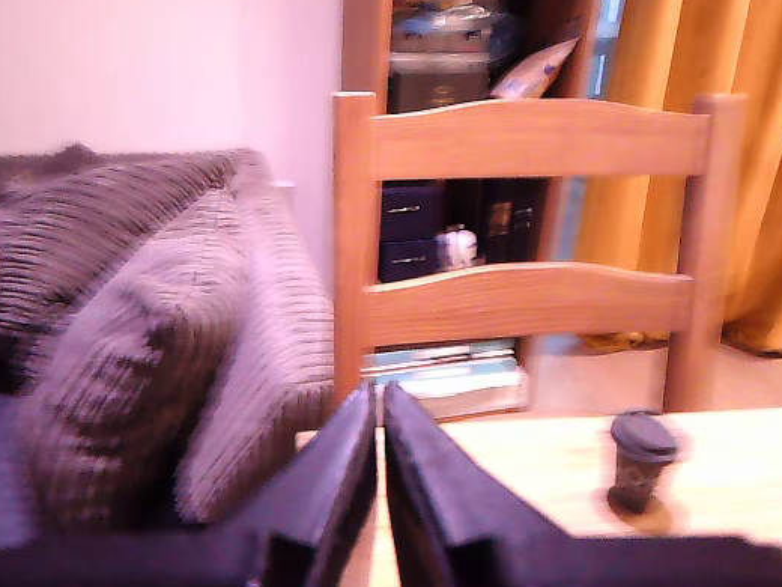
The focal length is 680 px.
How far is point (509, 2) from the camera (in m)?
1.259
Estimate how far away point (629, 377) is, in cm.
171.1
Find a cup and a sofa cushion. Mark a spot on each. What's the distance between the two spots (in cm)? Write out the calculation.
Cup: at (644, 443), depth ≈ 31.2 cm
Sofa cushion: at (127, 375), depth ≈ 47.6 cm
Offset in the image plane ≈ 29.1 cm
Depth offset = 47.6 − 31.2 = 16.4 cm
Total distance = √(offset in the image plane² + depth offset²) = √(29.1² + 16.4²) = 33.4 cm
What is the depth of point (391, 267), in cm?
136.1
